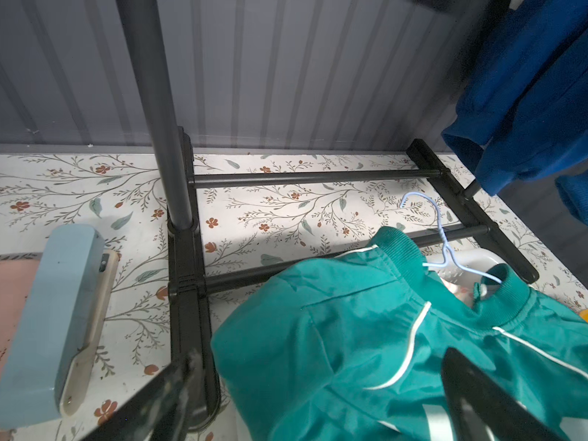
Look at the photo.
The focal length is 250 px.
Determine how far the end effector tips are from the teal jacket. Tell me briefly. Answer: approx 84mm
